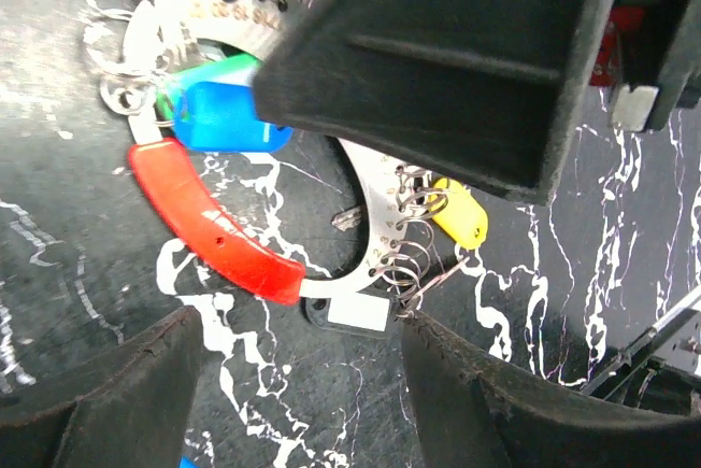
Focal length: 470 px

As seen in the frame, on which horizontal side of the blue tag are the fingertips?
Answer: right
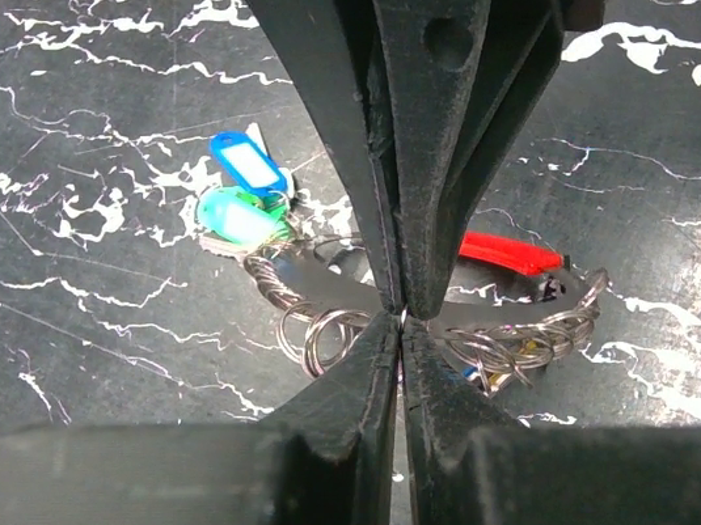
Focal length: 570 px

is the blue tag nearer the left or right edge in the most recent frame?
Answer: left
